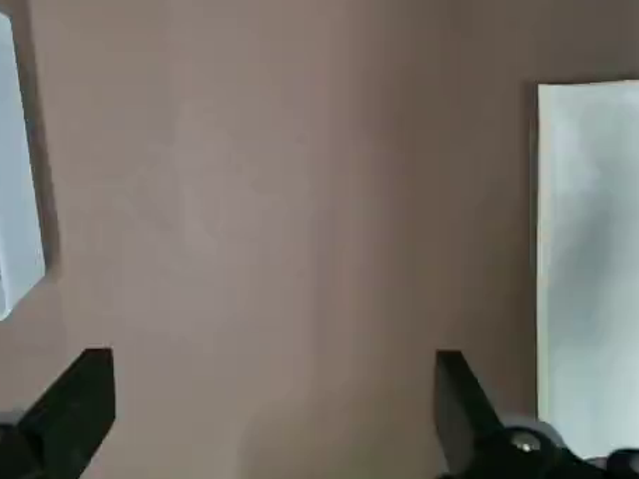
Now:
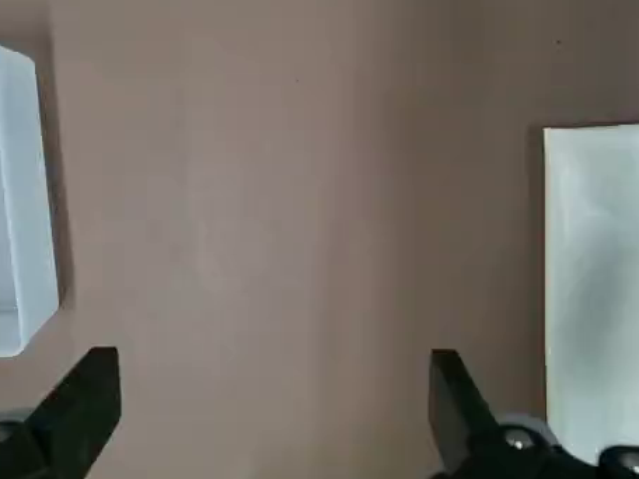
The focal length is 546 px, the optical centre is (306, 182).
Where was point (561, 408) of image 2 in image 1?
[551, 369]
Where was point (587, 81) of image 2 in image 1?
[583, 37]
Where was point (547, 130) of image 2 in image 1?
[541, 87]
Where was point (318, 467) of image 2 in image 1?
[310, 429]
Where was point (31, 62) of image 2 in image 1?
[6, 18]
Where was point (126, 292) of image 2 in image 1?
[113, 257]
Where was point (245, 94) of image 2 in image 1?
[231, 52]
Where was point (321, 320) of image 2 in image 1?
[311, 283]
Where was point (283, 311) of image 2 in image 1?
[273, 275]
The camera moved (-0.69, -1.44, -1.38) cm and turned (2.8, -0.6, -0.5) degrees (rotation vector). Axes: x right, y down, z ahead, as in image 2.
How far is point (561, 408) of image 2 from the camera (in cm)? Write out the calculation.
Same point in image 1: (551, 369)
Lens distortion: small
Corrected for the turn = (551, 369) rotated by (-2.8, 0.6, 0.5) degrees = (561, 403)
Parallax in y = 403 - 408 = -5 px, too small to triangulate
Estimated depth: about 66.3 cm
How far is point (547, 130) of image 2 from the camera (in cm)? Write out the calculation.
Same point in image 1: (541, 87)
Lens distortion: small
Corrected for the turn = (541, 87) rotated by (-2.8, 0.6, 0.5) degrees = (547, 116)
Parallax in y = 116 - 130 = -14 px
Pixels from centre = 116 - 182 = -66 px
Depth = (focal length * move down - pixels from centre * move ahead) / parallax = (546 * (-1.44) - (-66) * (-1.38)) / (-14) = (-786.24 - 91.08) / (-14) = -877.32 / (-14) = 62.7 cm
